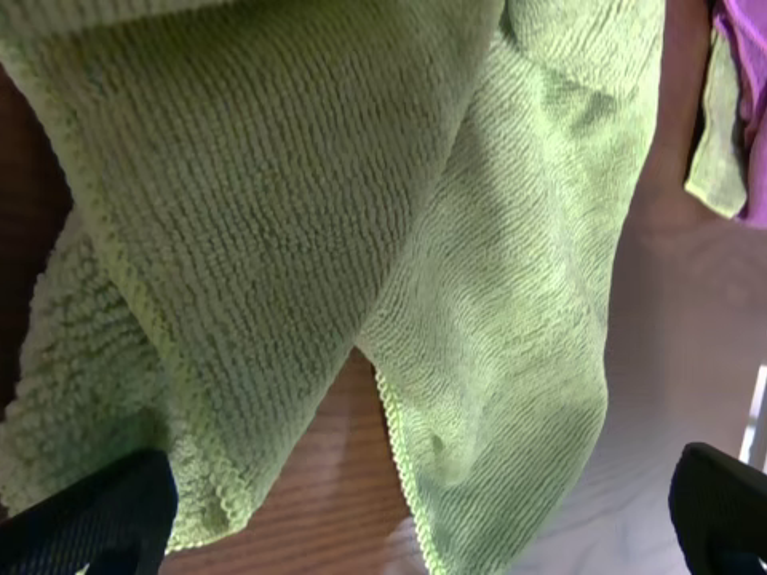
the light green cloth @ (716, 182) forward separation from the jaw tips along the gripper's axis ... 27.5 centimetres
sideways move to the light green cloth @ (716, 182) ... Right 20.6 centimetres
